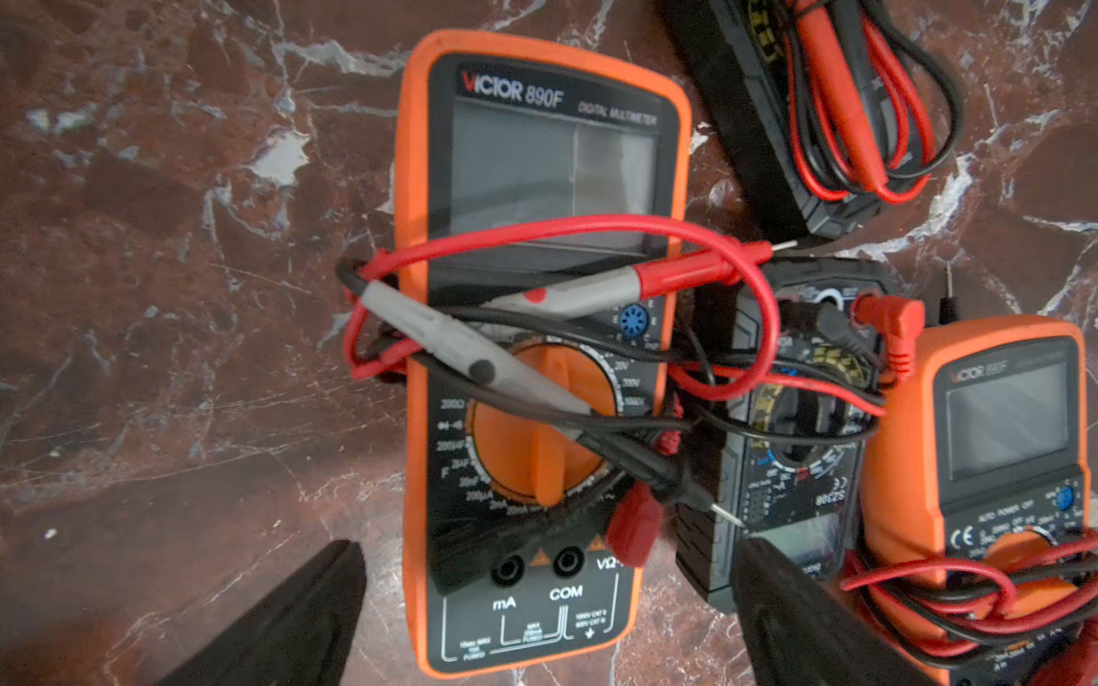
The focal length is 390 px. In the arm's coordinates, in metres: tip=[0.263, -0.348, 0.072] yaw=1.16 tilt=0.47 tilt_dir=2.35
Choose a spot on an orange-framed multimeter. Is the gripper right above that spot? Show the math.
Orange-framed multimeter: pixel (539, 130)
Spot straight below the gripper: (538, 533)
Gap right in the picture ≈ 0.000 m
Gap up in the picture ≈ 0.100 m
Picture right, in the arm's axes = (cos(yaw), sin(yaw)) = (cos(1.16), sin(1.16)) = (0.399, 0.917)
Picture up, in the arm's axes = (-sin(yaw), cos(yaw)) = (-0.917, 0.399)
Move = gap right × picture right + gap up × picture up = 0.000 × (0.399, 0.917) + 0.100 × (-0.917, 0.399) = (-0.092, 0.040) m
Goal = tip + move = (0.263, -0.348) + (-0.092, 0.040) = (0.171, -0.308) m
Distance to move = √((-0.092)² + 0.040²) = 0.100 m
Lined up (within 0.02 m)? 0.100 ≥ 0.02, so no
